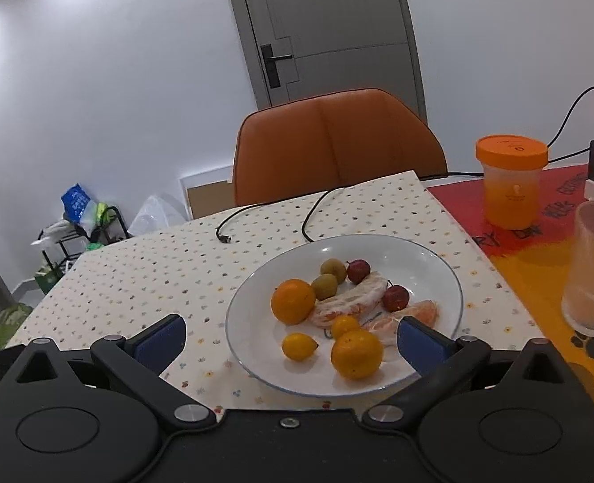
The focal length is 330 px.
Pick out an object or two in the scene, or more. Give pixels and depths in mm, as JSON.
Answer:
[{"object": "round white plate", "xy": [436, 265], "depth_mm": 294}]

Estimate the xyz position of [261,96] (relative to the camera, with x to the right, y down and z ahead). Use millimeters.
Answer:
(-178, -740, 1577)

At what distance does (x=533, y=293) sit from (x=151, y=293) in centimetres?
46.3

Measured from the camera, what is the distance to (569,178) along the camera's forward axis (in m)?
0.45

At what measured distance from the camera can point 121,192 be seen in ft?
5.89

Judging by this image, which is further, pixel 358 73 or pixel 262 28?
pixel 358 73

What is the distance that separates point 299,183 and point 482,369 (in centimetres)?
63.8

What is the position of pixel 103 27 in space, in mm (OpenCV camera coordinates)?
(-1069, -1185, 1322)

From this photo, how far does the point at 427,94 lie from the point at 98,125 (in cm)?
184.3

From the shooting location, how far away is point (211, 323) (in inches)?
13.46

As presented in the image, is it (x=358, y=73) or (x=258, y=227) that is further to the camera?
(x=358, y=73)

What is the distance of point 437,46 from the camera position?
1227 mm

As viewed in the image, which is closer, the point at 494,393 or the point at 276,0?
the point at 494,393

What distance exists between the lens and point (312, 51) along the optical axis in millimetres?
1476

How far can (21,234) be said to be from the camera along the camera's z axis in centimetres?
190.0

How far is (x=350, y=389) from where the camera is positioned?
212 mm

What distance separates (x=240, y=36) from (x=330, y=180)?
118.5 cm

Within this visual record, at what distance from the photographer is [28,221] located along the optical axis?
1852 mm
